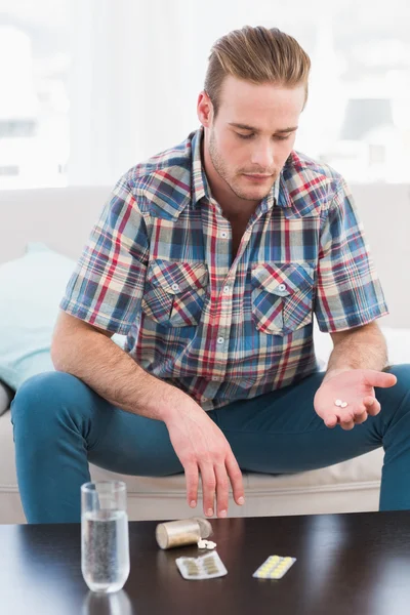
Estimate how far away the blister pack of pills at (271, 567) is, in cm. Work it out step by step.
Opposite edges: (253, 577), (295, 558)
True span ≈ 6.6 cm
Apparent span = √((295 − 253)² + (577 − 558)²) = 46 px
Focal length ≈ 1550 px
Distance = focal length × true span ÷ apparent span = 1550 × 6.6 ÷ 46 = 222.4 cm
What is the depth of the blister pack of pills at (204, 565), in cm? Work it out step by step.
Opposite edges: (178, 571), (223, 562)
True span ≈ 6.5 cm
Apparent span = √((223 − 178)² + (571 − 562)²) = 46 px
Distance = focal length × true span ÷ apparent span = 1550 × 6.5 ÷ 46 = 219.0 cm
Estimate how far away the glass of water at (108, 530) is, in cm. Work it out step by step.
Opposite edges: (106, 480), (105, 593)
True span ≈ 15.6 cm
Apparent span = √((106 − 105)² + (593 − 480)²) = 113 px
Distance = focal length × true span ÷ apparent span = 1550 × 15.6 ÷ 113 = 214.0 cm
